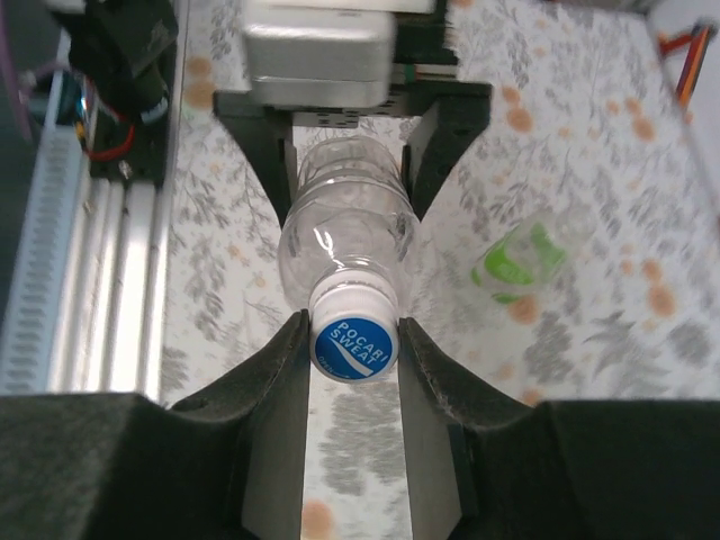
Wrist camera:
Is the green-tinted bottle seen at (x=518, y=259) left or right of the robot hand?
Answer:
right
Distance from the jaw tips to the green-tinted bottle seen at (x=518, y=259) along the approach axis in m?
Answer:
0.184
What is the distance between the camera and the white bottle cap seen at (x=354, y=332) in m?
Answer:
0.138
